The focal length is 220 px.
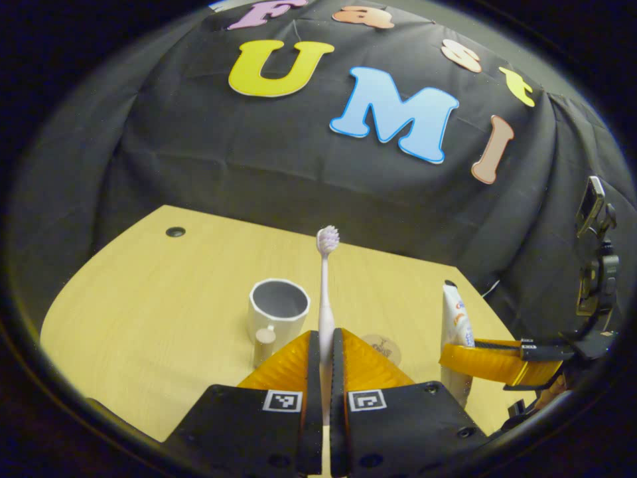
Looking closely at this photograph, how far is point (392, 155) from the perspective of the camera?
0.597 meters

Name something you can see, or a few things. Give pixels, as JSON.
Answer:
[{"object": "brush", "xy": [326, 285]}]

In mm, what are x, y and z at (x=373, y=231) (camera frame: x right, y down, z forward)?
(201, -32, 751)

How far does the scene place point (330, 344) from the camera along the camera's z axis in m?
0.118

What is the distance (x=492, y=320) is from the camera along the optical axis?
1.666 ft

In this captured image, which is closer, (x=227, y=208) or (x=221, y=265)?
(x=221, y=265)

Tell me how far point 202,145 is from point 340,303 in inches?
28.32

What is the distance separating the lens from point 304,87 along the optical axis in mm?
492

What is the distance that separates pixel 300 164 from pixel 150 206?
0.719m

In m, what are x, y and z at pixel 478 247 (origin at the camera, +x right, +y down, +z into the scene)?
(0.692, 0.037, 0.732)

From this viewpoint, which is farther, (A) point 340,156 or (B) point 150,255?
(A) point 340,156

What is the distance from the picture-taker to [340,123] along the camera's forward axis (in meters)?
0.556

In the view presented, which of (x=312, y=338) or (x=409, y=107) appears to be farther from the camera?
(x=409, y=107)

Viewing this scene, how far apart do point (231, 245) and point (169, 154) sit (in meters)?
0.505

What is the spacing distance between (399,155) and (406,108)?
185 millimetres

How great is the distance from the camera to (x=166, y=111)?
0.499m

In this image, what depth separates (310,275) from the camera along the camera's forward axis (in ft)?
1.817

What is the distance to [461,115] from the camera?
48.2cm
